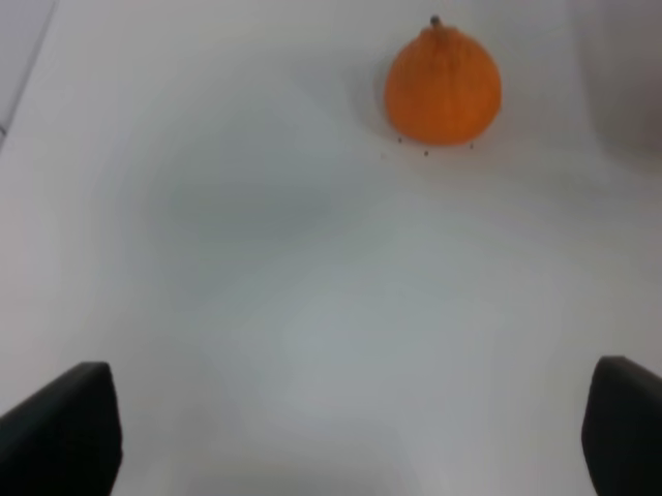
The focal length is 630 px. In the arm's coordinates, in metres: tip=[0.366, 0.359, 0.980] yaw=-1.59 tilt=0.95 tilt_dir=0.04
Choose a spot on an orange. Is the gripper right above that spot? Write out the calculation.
Orange: pixel (444, 85)
Going straight down, the gripper lands: below the picture
Offset right in the picture ≈ 0.056 m
Offset up in the picture ≈ 0.268 m
Picture right, in the arm's axes = (cos(yaw), sin(yaw)) = (cos(-1.59), sin(-1.59)) = (-0.019, -1.000)
Picture up, in the arm's axes = (-sin(yaw), cos(yaw)) = (1.000, -0.019)
Move = offset right · picture right + offset up · picture up = 0.056 · (-0.019, -1.000) + 0.268 · (1.000, -0.019) = (0.267, -0.061) m
Target = tip + move = (0.366, 0.359) + (0.267, -0.061) = (0.633, 0.298) m
Length of the move = √(0.267² + (-0.061)²) = 0.274 m
Lined up (within 0.02 m)? 0.274 ≥ 0.02, so no
